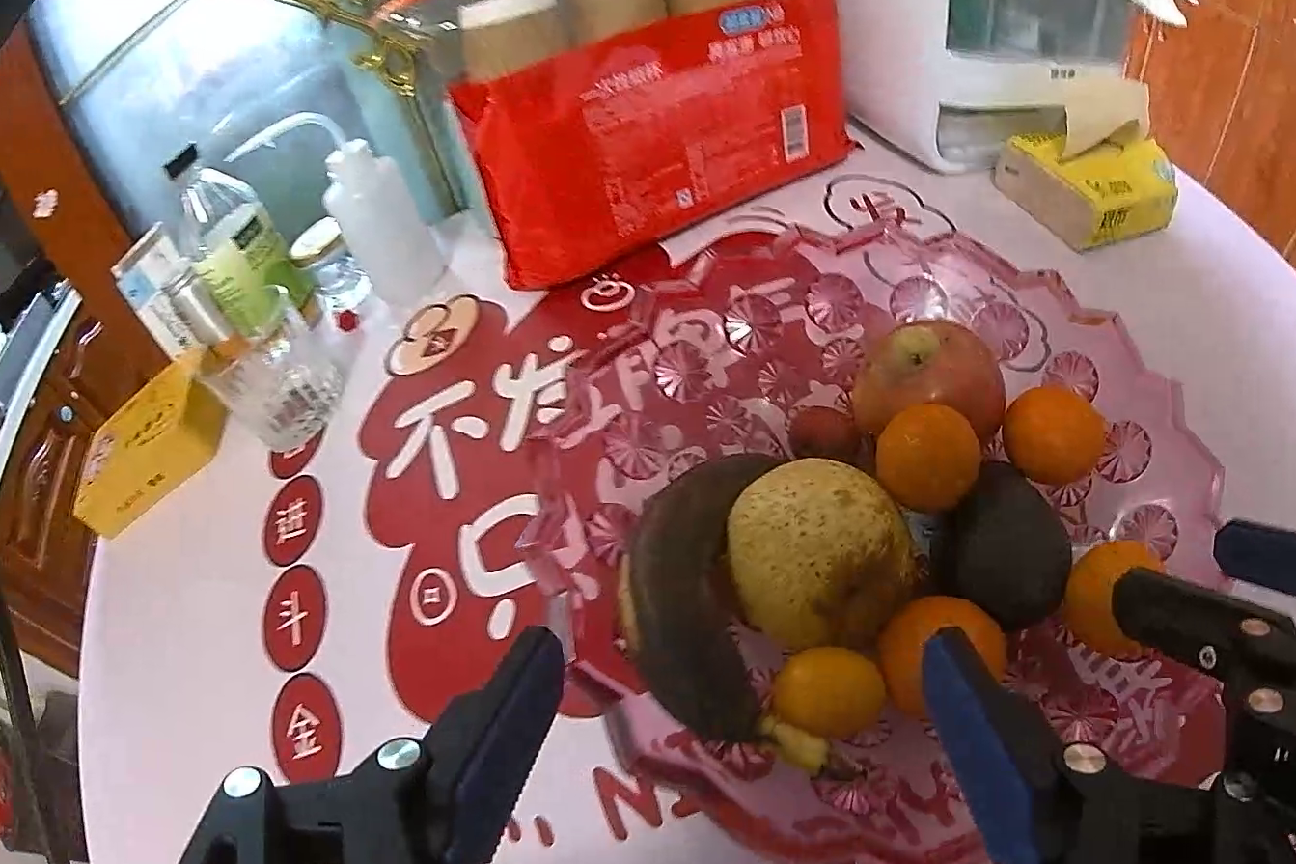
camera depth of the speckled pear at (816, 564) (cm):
18.3
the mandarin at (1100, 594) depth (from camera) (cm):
17.1
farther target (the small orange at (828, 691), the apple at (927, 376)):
apple
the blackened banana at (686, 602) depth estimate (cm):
18.3
